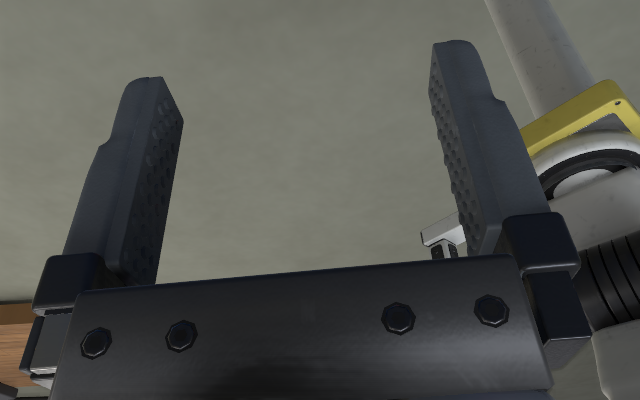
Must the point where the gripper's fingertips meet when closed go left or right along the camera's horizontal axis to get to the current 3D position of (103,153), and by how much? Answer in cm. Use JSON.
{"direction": "left", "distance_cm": 4.4}

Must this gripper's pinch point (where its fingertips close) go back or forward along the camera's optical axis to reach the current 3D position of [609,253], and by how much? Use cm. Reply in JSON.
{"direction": "forward", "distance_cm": 31.1}

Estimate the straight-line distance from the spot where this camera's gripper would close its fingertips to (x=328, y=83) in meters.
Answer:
1.639

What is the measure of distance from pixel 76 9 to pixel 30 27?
7.00 inches

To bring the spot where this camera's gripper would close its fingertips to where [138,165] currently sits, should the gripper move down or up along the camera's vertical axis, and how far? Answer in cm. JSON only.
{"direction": "down", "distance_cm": 2.4}

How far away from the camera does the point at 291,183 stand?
219.0cm

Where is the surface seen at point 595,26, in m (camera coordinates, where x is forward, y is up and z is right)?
(1.566, 0.577, 0.917)

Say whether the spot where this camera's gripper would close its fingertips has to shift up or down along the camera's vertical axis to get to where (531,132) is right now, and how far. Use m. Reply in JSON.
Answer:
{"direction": "up", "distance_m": 0.041}

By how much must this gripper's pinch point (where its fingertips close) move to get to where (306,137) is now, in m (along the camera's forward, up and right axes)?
(1.817, 0.227, -0.050)

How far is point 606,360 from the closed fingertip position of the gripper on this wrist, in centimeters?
41.2

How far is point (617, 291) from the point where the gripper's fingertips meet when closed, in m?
0.417

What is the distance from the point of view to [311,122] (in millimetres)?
1875

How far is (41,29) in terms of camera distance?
1495 millimetres

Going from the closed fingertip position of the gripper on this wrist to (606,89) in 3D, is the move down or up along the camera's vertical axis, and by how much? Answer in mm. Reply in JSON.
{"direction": "up", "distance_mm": 77}

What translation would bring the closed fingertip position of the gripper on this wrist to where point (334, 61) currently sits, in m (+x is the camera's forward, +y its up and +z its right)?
(1.513, 0.451, 0.056)

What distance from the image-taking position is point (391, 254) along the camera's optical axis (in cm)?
278.0

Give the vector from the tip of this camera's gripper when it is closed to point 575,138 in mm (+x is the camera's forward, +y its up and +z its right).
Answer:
(355, 32, 267)

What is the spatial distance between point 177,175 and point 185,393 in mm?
2143

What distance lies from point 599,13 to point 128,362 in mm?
1843

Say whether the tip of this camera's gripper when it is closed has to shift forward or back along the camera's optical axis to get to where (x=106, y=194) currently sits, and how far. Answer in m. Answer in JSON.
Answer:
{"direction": "back", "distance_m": 0.028}
